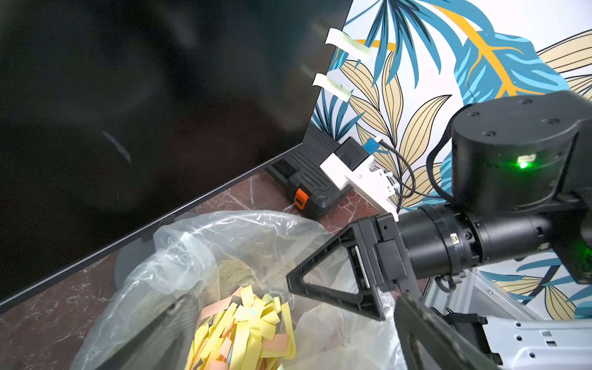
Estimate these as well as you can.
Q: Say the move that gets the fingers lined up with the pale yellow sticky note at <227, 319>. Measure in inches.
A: left by 3.5 in and down by 7.2 in
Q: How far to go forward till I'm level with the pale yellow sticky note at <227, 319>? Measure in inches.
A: approximately 4.2 in
